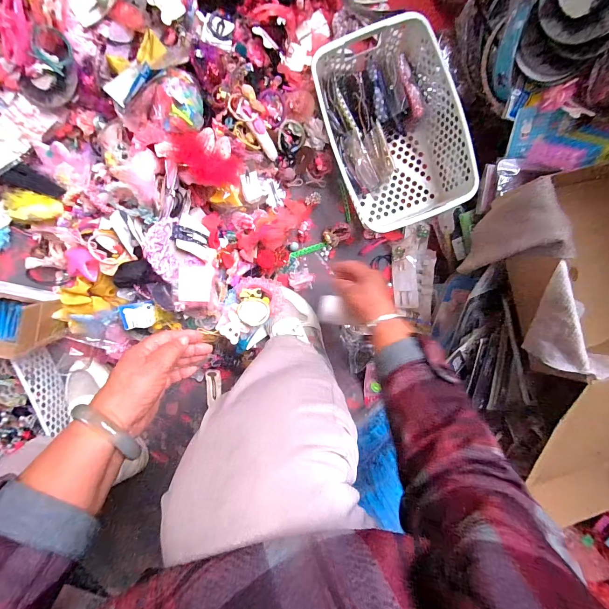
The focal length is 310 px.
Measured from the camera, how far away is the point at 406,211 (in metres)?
0.593

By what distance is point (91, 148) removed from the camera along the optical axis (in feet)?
1.751

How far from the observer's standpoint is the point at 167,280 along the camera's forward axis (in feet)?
1.532

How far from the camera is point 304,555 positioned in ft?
0.492

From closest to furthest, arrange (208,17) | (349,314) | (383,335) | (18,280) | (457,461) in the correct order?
(457,461), (383,335), (349,314), (208,17), (18,280)

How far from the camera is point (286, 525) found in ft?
0.570

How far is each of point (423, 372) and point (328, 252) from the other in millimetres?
321

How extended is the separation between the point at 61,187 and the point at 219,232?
0.277m

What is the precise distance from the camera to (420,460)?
1.053 feet

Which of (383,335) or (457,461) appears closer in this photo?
(457,461)

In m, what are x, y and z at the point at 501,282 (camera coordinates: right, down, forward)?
(0.313, -0.034, 0.498)

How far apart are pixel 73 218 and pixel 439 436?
621mm

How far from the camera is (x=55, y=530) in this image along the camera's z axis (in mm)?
247

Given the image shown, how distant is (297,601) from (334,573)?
0.019 m

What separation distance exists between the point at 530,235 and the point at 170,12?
614mm

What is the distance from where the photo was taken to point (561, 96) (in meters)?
0.448

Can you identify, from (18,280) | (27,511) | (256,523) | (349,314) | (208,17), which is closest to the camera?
(256,523)

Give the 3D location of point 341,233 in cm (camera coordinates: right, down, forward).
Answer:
(6.9, -13.5, 59.5)

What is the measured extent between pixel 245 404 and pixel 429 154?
0.559 meters

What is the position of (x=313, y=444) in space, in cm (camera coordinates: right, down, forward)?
(0.6, 9.5, 21.4)

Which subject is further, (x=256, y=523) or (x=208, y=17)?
(x=208, y=17)

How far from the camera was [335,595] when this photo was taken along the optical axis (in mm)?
134

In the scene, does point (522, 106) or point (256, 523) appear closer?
point (256, 523)
